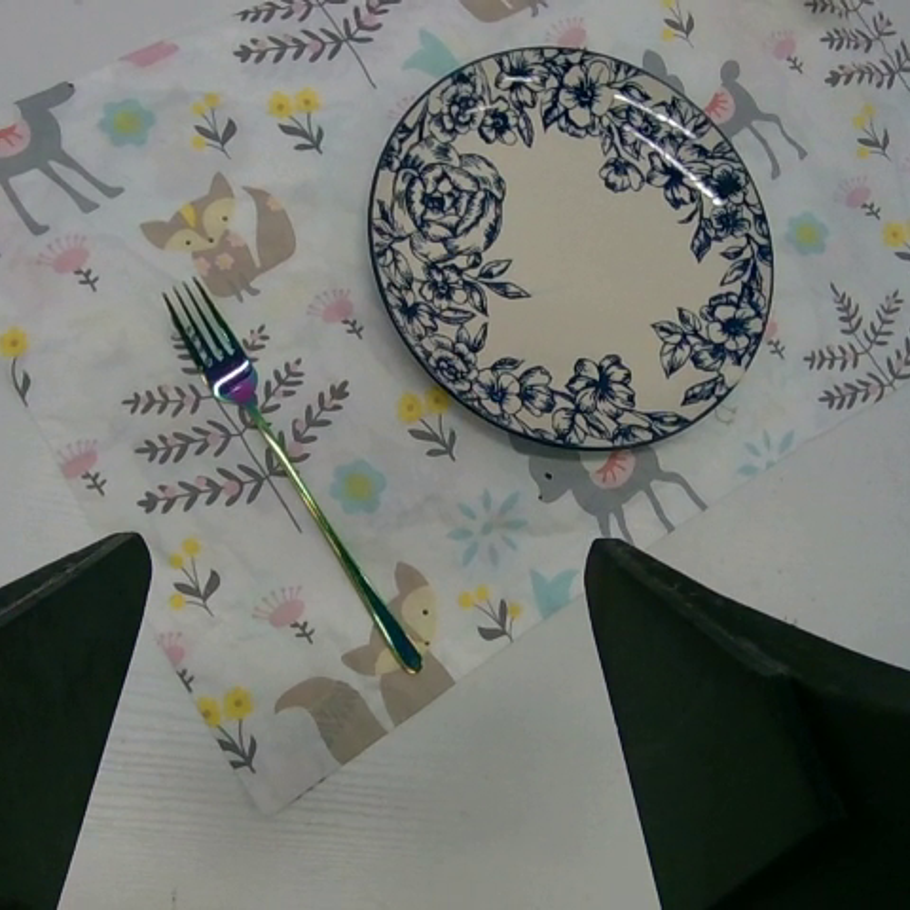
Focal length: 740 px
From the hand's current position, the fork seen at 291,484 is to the left.
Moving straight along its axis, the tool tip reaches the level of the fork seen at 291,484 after 0.133 meters.
